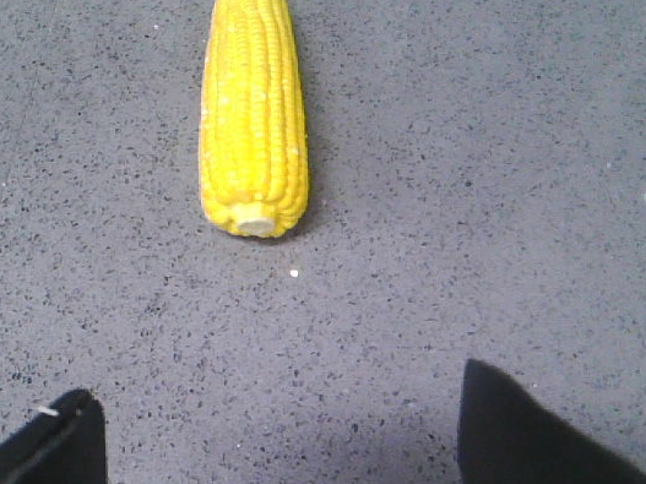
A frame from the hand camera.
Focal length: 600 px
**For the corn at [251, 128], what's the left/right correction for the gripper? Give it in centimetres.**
1.5 centimetres to the left

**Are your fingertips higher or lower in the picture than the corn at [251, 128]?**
lower

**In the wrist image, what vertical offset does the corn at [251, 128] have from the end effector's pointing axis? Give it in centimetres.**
3.3 centimetres up

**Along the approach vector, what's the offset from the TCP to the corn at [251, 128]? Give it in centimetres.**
about 17.8 centimetres

